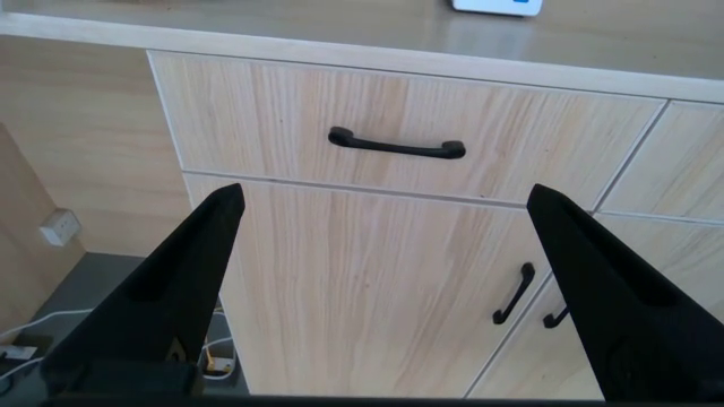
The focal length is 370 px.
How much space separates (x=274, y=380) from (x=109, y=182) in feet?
2.514

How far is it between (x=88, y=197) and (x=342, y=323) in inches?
38.47

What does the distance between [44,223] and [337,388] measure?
101.1 cm

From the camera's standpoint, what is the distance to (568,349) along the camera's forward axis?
0.597 m

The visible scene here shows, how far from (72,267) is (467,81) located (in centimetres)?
141.6

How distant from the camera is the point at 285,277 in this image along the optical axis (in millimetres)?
516

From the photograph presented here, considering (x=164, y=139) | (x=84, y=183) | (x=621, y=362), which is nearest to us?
(x=621, y=362)

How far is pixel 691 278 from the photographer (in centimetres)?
47.1

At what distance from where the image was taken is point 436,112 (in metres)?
0.338

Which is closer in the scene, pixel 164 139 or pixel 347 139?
pixel 347 139

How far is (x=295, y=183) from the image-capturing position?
1.325 ft

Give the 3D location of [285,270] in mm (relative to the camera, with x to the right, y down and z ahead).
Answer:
(-102, 81, 506)

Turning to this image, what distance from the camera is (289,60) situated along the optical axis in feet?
1.033

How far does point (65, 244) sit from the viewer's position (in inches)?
45.87

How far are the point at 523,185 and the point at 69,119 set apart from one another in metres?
1.082

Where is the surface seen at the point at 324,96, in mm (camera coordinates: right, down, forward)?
(-33, -101, 335)

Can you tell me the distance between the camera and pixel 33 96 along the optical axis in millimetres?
920

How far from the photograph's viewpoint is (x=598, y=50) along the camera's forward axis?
0.335 meters

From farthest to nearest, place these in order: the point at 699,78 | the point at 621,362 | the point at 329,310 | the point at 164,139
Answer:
the point at 164,139, the point at 329,310, the point at 699,78, the point at 621,362

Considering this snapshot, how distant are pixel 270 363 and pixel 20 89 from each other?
889mm

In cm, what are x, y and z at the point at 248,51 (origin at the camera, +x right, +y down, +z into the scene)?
(-9.4, -13.1, 31.2)

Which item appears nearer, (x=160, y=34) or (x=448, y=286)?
(x=160, y=34)

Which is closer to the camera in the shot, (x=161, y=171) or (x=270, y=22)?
(x=270, y=22)
